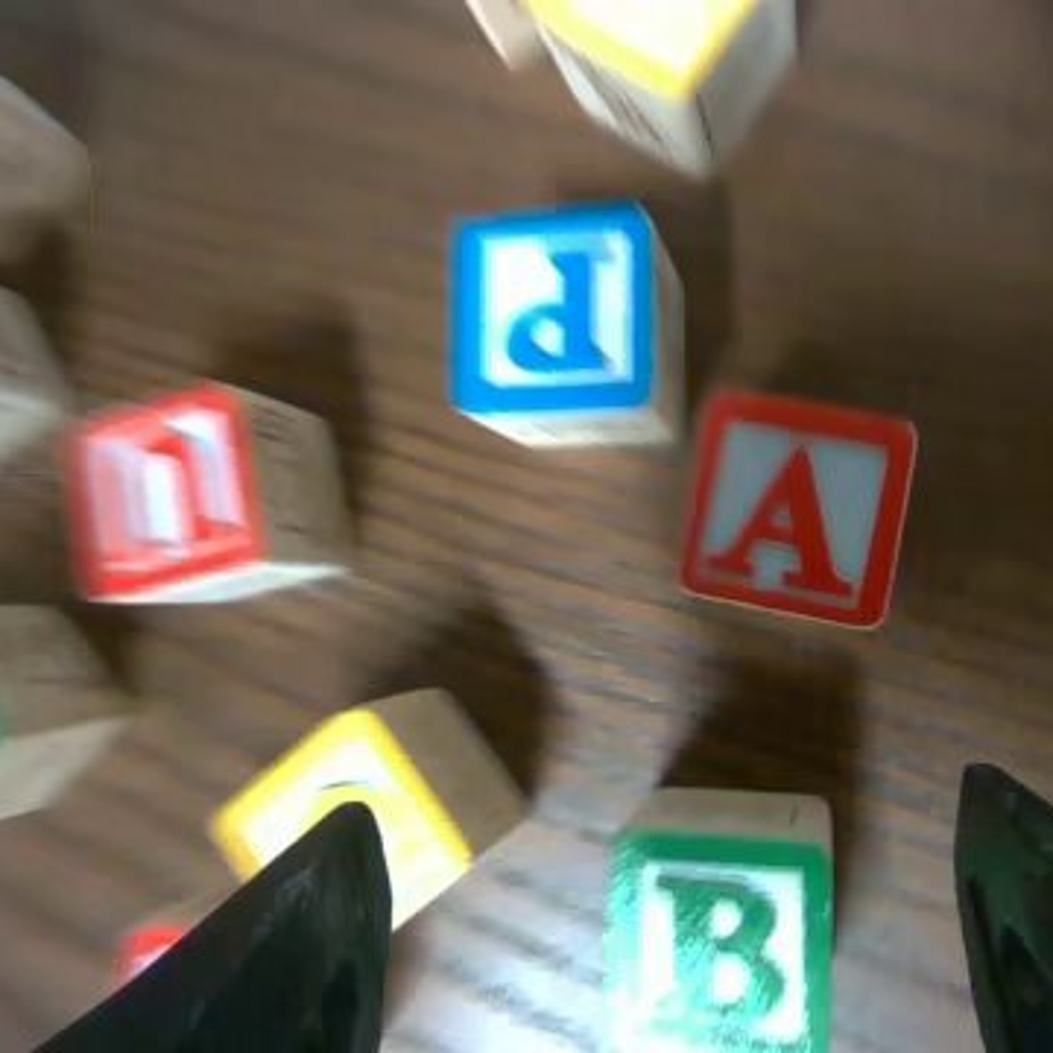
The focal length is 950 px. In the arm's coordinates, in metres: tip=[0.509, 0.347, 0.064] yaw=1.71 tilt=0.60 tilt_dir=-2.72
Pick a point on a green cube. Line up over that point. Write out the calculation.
Green cube: at (718, 934)
Where the gripper would land: (694, 807)
Gap right in the image ≈ 0.004 m
Gap up in the image ≈ -0.016 m
Image right, in the arm's axes = (cos(yaw), sin(yaw)) = (cos(1.71), sin(1.71)) = (-0.139, 0.990)
Image up, in the arm's axes = (-sin(yaw), cos(yaw)) = (-0.990, -0.139)
Move = gap right × image right + gap up × image up = 0.004 × (-0.139, 0.990) + (-0.016) × (-0.990, -0.139) = (0.015, 0.006) m
New position = tip + move = (0.509, 0.347) + (0.015, 0.006) = (0.524, 0.353) m
Distance to move = √(0.015² + 0.006²) = 0.016 m
Already lined up (within 0.02 m)? 0.016 < 0.02, so yes
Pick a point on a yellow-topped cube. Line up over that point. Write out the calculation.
Yellow-topped cube: at (399, 759)
Where the gripper would land: (694, 807)
Gap right in the image ≈ -0.044 m
Gap up in the image ≈ 0.006 m
Image right, in the arm's axes = (cos(yaw), sin(yaw)) = (cos(1.71), sin(1.71)) = (-0.139, 0.990)
Image up, in the arm's axes = (-sin(yaw), cos(yaw)) = (-0.990, -0.139)
Move = gap right × image right + gap up × image up = -0.044 × (-0.139, 0.990) + 0.006 × (-0.990, -0.139) = (0.000, -0.044) m
New position = tip + move = (0.509, 0.347) + (0.000, -0.044) = (0.509, 0.303) m
Distance to move = √(0.000² + (-0.044)²) = 0.044 m
Already lined up (within 0.02 m)? 0.044 ≥ 0.02, so no
